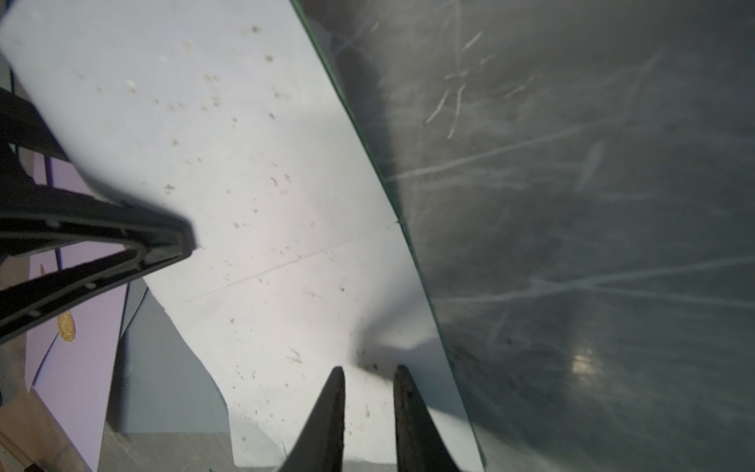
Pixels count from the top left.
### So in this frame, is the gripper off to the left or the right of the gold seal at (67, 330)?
right

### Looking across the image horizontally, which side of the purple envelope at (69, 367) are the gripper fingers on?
right

